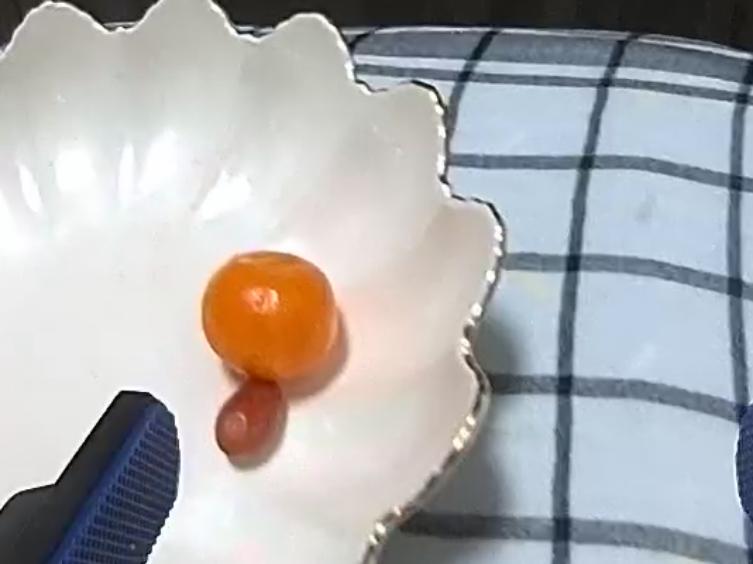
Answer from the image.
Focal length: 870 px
The range from the camera to the checked cloth is 0.33 m.
The range from the camera to the small orange fruit @ (270, 305) is 0.26 m.
The range from the camera to the small red oval fruit @ (253, 419) is 0.26 m.
